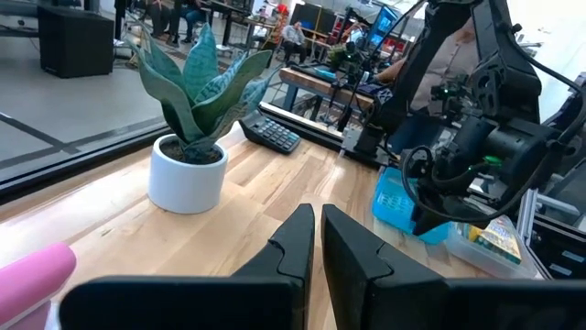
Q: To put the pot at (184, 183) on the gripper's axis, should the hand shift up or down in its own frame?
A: Down.
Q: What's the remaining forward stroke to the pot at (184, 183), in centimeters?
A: Approx. 24.7 cm.
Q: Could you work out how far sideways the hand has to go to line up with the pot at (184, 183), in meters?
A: Left 0.150 m.
